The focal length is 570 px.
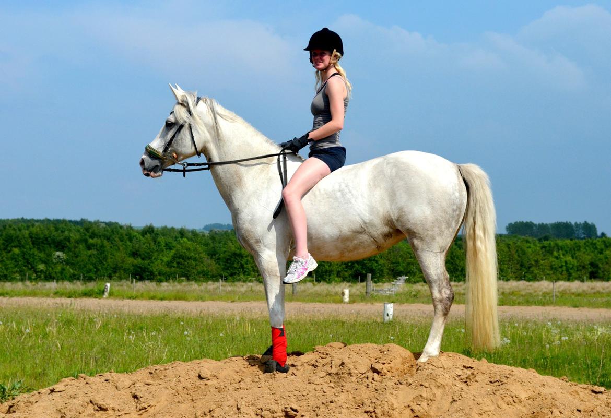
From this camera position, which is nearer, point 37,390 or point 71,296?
point 37,390

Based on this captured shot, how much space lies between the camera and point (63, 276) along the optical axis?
130ft

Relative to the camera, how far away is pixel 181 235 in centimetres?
5156

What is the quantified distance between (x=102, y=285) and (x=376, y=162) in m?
25.8

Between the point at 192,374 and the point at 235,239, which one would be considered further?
the point at 235,239

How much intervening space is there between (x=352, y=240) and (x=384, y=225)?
1.09ft

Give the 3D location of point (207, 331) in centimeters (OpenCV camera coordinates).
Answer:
(-180, 224, 1035)

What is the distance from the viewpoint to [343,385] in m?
4.87

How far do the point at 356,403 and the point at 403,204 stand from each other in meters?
1.79

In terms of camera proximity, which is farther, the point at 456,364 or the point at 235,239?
the point at 235,239

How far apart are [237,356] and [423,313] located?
11.5 m

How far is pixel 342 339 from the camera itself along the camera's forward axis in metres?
9.24

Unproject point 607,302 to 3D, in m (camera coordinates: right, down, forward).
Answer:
(13.66, 4.23, 25.61)

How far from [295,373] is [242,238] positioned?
54.2 inches

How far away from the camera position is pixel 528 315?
16828mm

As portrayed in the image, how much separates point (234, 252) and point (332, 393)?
34132 mm

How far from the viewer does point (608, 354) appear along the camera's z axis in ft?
24.2

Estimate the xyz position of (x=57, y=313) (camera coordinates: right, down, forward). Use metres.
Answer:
(-5.56, 2.34, 12.66)

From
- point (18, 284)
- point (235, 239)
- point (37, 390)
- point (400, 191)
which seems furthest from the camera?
point (235, 239)

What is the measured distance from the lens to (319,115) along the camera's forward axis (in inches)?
218

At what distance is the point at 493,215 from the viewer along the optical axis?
18.1 feet

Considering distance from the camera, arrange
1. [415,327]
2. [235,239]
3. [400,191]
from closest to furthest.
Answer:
1. [400,191]
2. [415,327]
3. [235,239]

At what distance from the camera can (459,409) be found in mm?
4410
